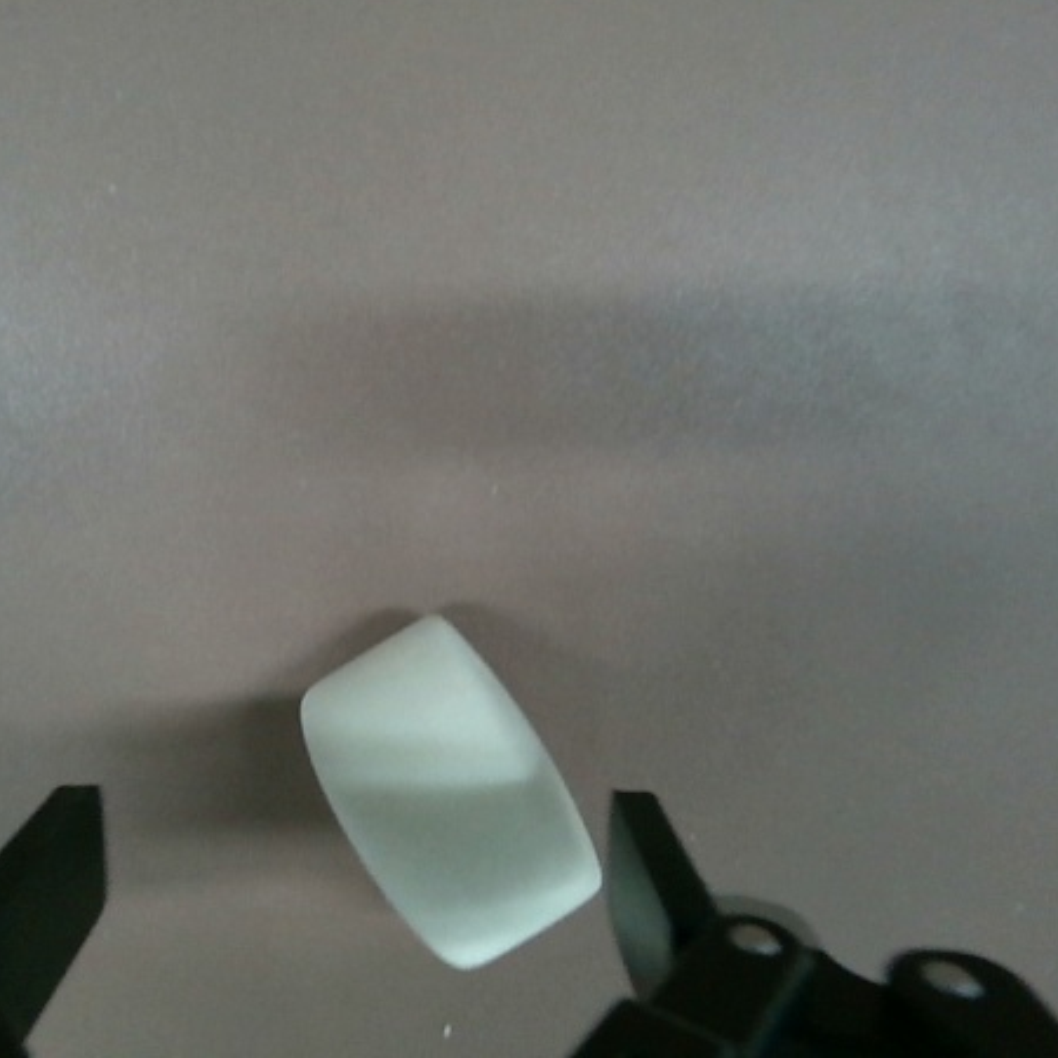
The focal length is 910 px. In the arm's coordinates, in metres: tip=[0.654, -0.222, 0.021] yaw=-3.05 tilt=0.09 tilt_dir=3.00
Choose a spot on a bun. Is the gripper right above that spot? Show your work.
Bun: pixel (445, 795)
Going straight down, the gripper lands at: (354, 848)
Gap right in the picture ≈ 0.014 m
Gap up in the picture ≈ 0.015 m
Picture right, in the arm's axes = (cos(yaw), sin(yaw)) = (cos(-3.05), sin(-3.05)) = (-0.996, -0.091)
Picture up, in the arm's axes = (-sin(yaw), cos(yaw)) = (0.091, -0.996)
Move = gap right · picture right + gap up · picture up = 0.014 · (-0.996, -0.091) + 0.015 · (0.091, -0.996) = (-0.013, -0.016) m
New position = tip + move = (0.654, -0.222) + (-0.013, -0.016) = (0.641, -0.238) m
Length of the move = √((-0.013)² + (-0.016)²) = 0.021 m
Lined up (within 0.02 m)? 0.021 ≥ 0.02, so no
